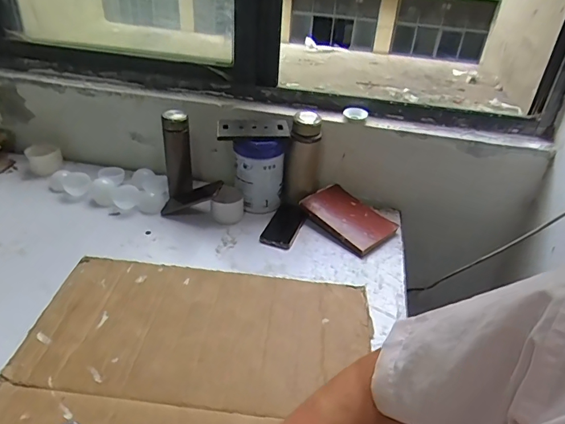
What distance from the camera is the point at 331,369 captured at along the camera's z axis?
75.9 centimetres

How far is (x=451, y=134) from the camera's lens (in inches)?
42.10

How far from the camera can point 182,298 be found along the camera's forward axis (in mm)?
857

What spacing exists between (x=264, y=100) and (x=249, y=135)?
0.16 metres

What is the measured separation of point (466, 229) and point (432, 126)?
0.29 metres

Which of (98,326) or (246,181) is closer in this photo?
(98,326)

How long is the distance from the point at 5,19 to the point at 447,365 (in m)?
1.37

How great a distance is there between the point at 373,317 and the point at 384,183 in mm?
403

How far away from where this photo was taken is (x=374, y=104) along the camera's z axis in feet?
3.61

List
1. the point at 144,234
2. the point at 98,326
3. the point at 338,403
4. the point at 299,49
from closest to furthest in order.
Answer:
the point at 338,403
the point at 98,326
the point at 144,234
the point at 299,49

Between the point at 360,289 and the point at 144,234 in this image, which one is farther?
the point at 144,234

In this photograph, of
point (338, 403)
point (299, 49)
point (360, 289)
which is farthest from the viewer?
point (299, 49)

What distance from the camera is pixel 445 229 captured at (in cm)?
117.7

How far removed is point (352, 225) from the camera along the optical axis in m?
1.07

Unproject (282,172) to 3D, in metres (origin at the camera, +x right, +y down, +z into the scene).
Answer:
(-0.001, -0.096, 1.072)

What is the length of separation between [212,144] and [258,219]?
0.789 ft

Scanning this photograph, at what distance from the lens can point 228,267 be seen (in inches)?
38.37

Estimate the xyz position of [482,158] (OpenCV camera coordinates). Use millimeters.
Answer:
(486, -129, 1074)

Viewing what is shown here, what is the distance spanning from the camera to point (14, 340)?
2.519 ft

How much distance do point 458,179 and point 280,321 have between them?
589 millimetres

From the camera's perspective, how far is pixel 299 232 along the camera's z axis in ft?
3.46

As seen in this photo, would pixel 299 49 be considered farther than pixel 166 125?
Yes

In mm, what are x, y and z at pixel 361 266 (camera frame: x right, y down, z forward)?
(174, 121, 976)
